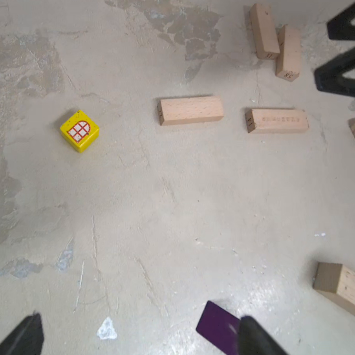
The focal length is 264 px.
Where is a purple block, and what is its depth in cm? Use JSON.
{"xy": [219, 328], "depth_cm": 24.4}
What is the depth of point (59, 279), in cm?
24.4
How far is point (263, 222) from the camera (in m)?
0.297
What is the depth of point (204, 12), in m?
0.368
